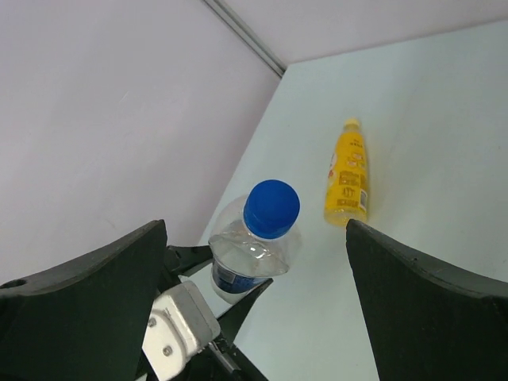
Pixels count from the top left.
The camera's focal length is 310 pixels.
Q: To end up at the yellow bottle, should the blue label be nudged left or right?
A: Right
Q: Is the distance from the gripper's pointing line to the blue cap at (272, 204) more than 3cm? (Y/N)
A: N
Q: Would moving the gripper ahead by 40cm leave its fingertips short of the yellow bottle? (Y/N)
A: N
Q: The yellow bottle stays put while the blue cap at (272, 204) is moved to it. Is that move closer to the camera or farther from the camera?
A: Farther
Q: Does the blue label need to move down or up in the image so that it reaches the blue cap at (272, 204)?
A: Up
Q: Does forward motion of 6.7cm put the gripper's fingertips on the near side of the point level with the blue label? (Y/N)
A: N
Q: in the picture, is the yellow bottle down or up relative to the blue label?
A: Up
